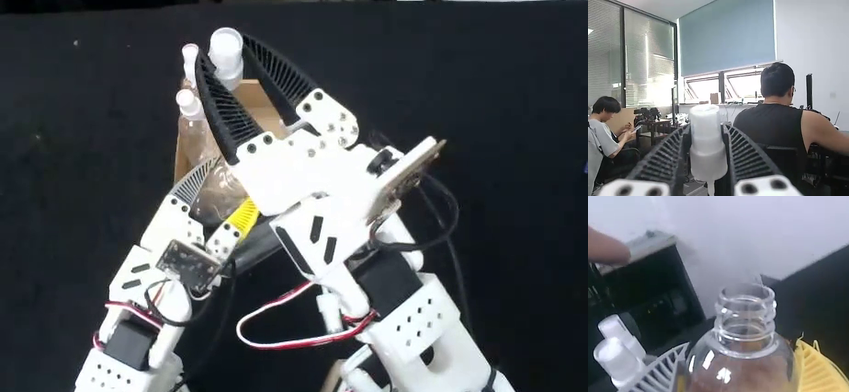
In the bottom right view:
2 m — is the point at [648, 266] closer than that to the camera?
Answer: yes
Going by depth from the camera, is the point at [642, 309] the nearer one relative to the point at [785, 288]?
Answer: no
Camera-to-point at [672, 209] range? Use m. Use a full sentence.
Answer: The distance between the lens and the point at [672, 209] is 1.60 m.
which of the point at [821, 210] and the point at [731, 220] does the camera see from farther away
Use a full sentence.
Answer: Of the point at [821, 210] and the point at [731, 220], the one farther from the camera is the point at [731, 220].
In this picture, how far from the camera is the point at [646, 294]? Use m. Use a full sentence.
Answer: The image puts the point at [646, 294] at a depth of 1.42 m.
